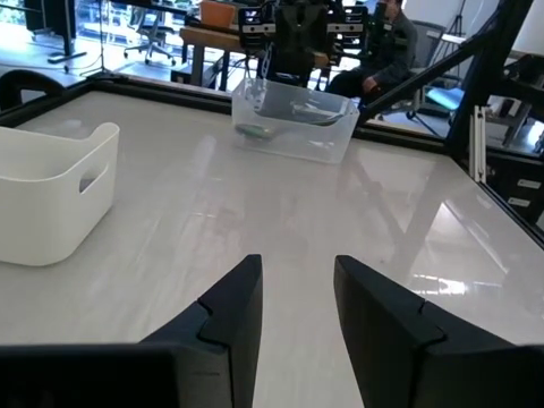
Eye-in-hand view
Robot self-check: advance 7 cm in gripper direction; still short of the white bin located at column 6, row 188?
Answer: Yes.
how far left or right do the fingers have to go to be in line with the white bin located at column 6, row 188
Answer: Left: 0.188 m.
